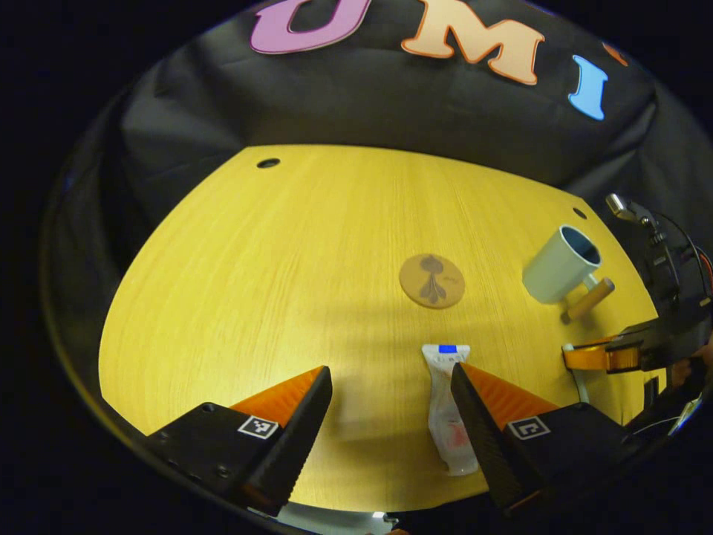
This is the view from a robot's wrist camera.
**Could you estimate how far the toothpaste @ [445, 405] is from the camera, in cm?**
About 15.5 centimeters

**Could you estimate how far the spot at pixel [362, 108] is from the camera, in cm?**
About 44.6 centimeters

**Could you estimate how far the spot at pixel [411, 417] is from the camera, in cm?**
About 16.5 centimeters

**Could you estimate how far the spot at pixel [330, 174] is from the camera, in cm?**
About 43.6 centimeters

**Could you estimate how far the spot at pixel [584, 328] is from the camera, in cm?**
About 21.3 centimeters

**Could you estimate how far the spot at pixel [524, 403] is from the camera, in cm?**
About 7.3 centimeters

